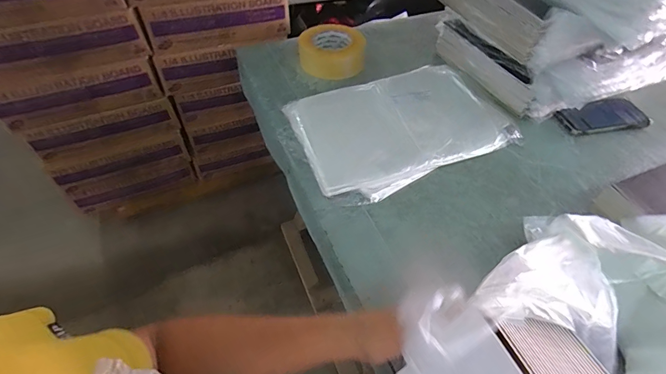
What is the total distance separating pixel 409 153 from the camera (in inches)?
22.33

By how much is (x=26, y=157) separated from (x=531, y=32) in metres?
1.608

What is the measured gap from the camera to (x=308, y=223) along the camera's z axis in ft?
1.698

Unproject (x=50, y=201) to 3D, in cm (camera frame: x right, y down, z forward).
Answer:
(-109.8, 5.5, 151.5)

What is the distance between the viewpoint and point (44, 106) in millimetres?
1181

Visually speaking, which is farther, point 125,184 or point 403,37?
point 125,184

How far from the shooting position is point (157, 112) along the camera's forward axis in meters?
1.279

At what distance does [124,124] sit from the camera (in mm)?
1294

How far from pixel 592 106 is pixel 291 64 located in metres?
0.618

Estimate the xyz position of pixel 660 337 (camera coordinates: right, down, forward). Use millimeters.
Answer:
(318, 147, 335)

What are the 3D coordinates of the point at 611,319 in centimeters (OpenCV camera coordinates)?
(19.4, 9.2, 24.1)

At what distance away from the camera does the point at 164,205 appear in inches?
63.59

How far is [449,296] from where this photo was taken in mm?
241

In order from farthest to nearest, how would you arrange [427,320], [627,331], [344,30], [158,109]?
[158,109] → [344,30] → [627,331] → [427,320]

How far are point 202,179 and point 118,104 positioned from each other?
0.438m

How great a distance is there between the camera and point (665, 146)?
0.611m

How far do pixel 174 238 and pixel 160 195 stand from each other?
0.210 meters

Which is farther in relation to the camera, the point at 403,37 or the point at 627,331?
the point at 403,37

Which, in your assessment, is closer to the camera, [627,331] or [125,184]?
[627,331]

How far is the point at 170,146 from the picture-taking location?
137.5 cm

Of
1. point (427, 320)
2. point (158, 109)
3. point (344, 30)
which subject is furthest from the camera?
point (158, 109)

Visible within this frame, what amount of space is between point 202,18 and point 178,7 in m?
0.084

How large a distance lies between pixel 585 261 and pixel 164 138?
1.370 meters
